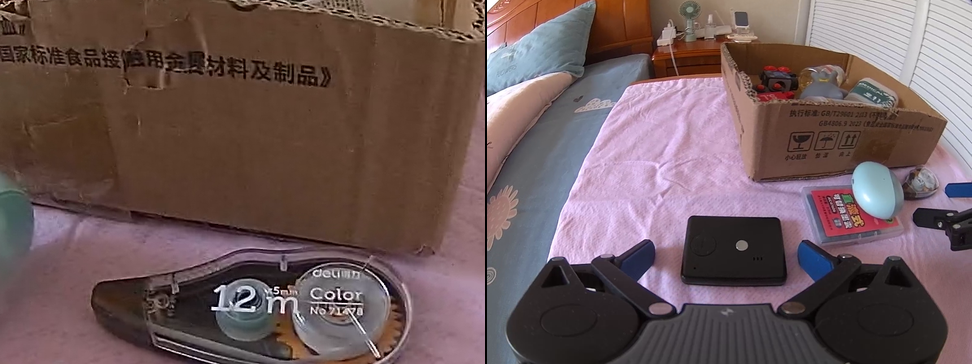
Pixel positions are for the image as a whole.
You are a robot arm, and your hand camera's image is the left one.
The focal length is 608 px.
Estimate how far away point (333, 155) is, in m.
0.154
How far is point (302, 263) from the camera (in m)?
0.168
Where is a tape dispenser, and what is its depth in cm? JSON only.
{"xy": [260, 314], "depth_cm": 15.3}
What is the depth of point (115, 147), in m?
0.167
